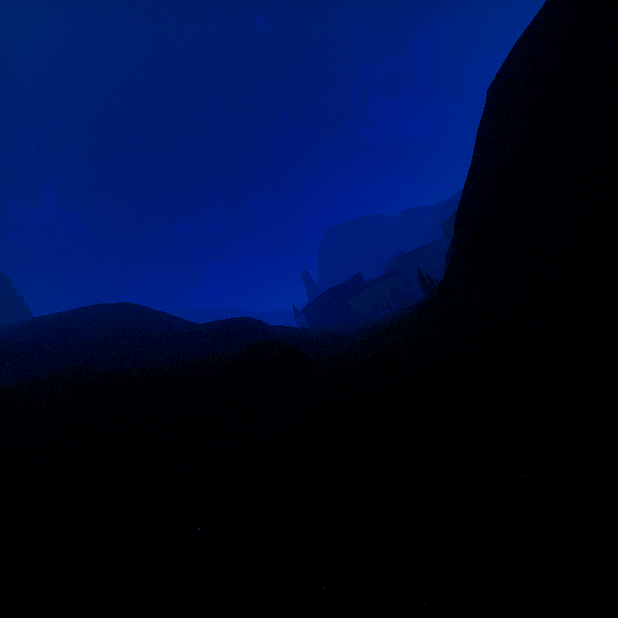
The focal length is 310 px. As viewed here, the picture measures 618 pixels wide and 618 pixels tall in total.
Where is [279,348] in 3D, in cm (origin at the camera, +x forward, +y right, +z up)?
(1878, -179, -238)

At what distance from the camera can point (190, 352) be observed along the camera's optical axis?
33.8 metres

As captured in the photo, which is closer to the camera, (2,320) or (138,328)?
(138,328)

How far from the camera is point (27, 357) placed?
30.9m

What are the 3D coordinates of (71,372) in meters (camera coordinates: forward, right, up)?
(20.20, -15.50, -4.14)

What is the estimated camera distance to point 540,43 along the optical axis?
547 inches

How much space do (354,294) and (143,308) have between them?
4396 centimetres

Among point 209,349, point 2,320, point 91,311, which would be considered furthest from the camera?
point 2,320

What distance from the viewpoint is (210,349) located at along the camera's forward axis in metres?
34.5

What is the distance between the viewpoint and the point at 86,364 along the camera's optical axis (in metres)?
28.1

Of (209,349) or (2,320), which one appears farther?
(2,320)

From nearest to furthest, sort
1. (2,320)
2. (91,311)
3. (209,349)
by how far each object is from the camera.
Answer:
(209,349) → (91,311) → (2,320)

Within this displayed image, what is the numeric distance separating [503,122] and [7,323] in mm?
103779

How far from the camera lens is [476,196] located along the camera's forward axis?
1584 centimetres

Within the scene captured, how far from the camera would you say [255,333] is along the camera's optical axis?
39.0 meters

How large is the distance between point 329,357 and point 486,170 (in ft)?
47.0

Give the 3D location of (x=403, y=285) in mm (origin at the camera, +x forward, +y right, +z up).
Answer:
(72312, 22033, 5536)

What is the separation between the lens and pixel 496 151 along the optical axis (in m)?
15.0

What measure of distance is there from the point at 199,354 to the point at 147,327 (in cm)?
1397

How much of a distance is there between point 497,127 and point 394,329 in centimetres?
1215

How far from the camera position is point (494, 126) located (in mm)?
15664

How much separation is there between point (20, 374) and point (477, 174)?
38.9m

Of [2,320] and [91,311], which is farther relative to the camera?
[2,320]
